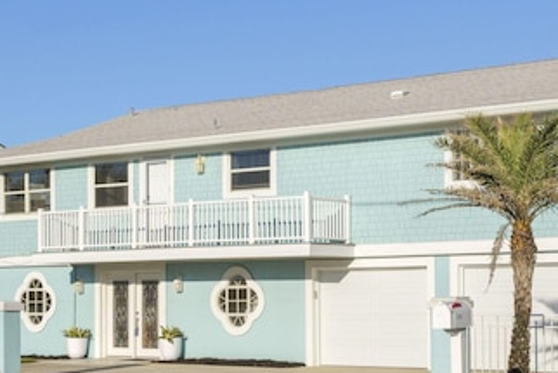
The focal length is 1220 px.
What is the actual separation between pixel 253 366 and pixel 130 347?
4.09 m

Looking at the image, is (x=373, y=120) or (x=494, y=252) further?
(x=373, y=120)

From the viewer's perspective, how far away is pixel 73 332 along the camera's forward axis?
28140 millimetres

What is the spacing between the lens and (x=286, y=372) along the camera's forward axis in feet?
78.0

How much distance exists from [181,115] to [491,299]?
1158 centimetres

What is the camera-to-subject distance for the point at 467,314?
46.1 ft

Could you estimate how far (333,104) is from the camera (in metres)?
27.9

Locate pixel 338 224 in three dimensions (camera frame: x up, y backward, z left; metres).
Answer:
(-0.78, -24.83, -1.22)

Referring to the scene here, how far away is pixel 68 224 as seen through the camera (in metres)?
27.7

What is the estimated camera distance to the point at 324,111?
26.8m

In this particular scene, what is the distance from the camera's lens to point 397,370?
2385 centimetres

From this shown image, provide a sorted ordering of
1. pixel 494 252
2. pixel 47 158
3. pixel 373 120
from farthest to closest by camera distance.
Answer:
pixel 47 158, pixel 373 120, pixel 494 252

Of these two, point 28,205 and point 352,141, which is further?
point 28,205

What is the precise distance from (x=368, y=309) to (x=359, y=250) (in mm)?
1225

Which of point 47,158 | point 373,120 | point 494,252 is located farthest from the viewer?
point 47,158

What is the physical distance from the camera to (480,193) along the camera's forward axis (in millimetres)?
16491

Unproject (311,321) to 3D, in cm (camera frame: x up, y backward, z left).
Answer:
(-282, -2531, -67)

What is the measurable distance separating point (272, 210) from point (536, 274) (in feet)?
18.1

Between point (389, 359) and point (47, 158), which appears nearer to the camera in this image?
point (389, 359)

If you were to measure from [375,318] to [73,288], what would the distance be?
7908mm

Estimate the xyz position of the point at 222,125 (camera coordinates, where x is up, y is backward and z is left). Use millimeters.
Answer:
(1376, -27793, 1278)

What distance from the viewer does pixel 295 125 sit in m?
25.4

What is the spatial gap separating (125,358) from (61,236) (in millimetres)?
3135
